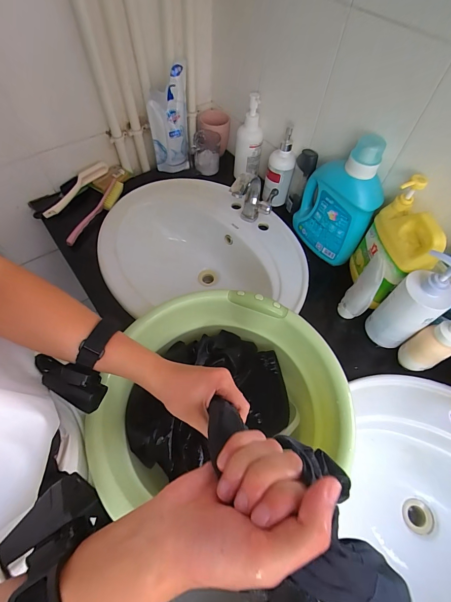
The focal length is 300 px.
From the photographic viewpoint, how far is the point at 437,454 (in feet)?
1.763

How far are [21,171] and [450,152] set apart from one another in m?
0.915

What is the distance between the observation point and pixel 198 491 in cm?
20.4

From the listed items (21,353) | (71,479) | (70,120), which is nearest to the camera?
(71,479)

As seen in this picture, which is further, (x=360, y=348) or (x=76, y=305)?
(x=360, y=348)

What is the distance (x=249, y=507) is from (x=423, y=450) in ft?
1.738

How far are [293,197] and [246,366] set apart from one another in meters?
0.514

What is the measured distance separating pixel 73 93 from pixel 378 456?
103.3 centimetres

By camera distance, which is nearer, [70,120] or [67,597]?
[67,597]

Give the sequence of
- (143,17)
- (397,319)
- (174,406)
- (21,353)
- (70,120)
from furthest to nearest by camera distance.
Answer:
(70,120) > (143,17) > (397,319) > (21,353) > (174,406)

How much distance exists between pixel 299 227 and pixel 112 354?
58.4 cm

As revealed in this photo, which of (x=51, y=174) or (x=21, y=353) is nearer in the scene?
(x=21, y=353)

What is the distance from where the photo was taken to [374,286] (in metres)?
0.537

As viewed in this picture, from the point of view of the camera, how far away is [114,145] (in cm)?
79.8

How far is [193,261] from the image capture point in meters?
0.875

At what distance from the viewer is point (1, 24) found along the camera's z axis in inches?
21.08

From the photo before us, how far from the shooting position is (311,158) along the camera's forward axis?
0.688m

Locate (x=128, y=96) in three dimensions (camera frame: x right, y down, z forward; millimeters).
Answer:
(-241, -510, 742)

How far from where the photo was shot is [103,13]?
60.7 centimetres

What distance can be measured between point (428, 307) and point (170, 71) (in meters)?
0.755

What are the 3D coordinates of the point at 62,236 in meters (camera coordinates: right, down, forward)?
(-0.413, -0.163, 0.750)

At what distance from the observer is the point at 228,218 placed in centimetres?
78.7

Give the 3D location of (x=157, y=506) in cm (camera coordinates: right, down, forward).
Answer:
(-4.6, 13.8, 20.0)
